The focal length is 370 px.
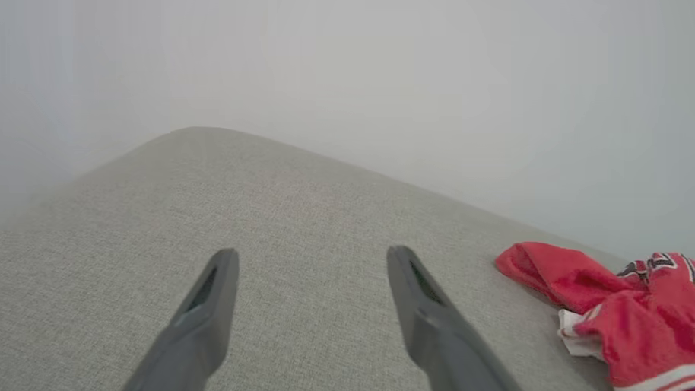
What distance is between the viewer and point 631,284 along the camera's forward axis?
13.15 inches

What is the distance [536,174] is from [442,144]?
0.171m

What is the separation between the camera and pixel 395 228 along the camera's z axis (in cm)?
38.5

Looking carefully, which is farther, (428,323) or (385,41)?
(385,41)

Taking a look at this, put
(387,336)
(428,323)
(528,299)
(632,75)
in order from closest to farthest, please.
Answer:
(428,323)
(387,336)
(528,299)
(632,75)

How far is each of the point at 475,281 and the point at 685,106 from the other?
53.1 centimetres

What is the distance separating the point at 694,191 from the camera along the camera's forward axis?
0.662 metres

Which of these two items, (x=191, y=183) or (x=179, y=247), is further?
(x=191, y=183)

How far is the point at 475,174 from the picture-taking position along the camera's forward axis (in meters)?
0.689

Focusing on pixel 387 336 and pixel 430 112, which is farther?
pixel 430 112

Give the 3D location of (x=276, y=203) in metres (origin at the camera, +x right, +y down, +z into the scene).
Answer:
(-0.072, 0.008, 0.375)

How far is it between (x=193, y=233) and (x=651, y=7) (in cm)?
67.7

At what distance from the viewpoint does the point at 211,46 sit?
63.1 cm

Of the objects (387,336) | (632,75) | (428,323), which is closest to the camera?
(428,323)

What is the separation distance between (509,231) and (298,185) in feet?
0.813

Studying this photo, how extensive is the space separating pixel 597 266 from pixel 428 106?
37.6 centimetres

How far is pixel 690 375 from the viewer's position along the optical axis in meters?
0.258

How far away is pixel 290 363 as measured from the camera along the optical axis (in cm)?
23.2

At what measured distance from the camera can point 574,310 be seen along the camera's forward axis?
33.2cm

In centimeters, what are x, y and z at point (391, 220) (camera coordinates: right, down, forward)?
(4.5, 2.6, 39.8)

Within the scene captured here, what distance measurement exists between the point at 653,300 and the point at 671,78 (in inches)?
18.12

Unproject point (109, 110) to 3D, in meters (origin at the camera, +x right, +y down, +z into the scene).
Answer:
(-0.474, -0.170, 0.704)

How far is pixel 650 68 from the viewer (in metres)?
0.584
